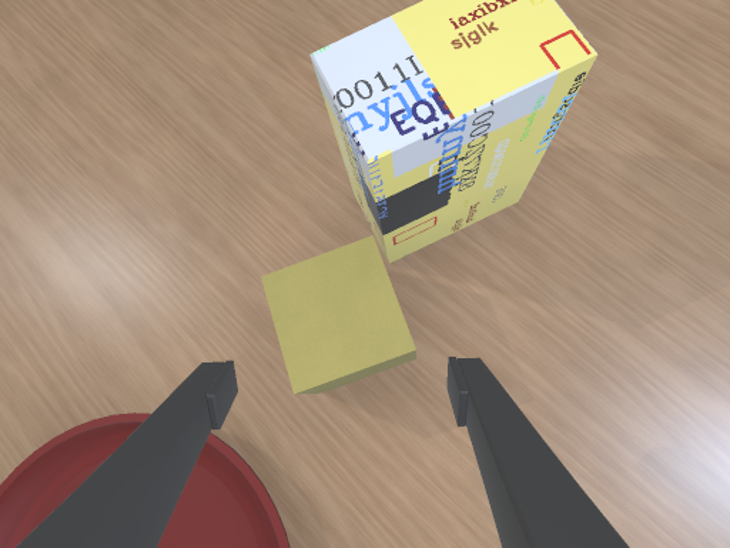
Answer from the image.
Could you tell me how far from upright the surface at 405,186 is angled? approx. 0 deg
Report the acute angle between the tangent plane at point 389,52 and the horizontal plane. approx. 0 deg
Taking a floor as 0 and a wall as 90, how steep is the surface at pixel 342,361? approx. 0 deg
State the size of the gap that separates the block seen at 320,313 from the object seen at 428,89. approx. 4 mm
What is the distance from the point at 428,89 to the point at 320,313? approx. 91 mm
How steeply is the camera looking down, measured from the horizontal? approx. 73 deg
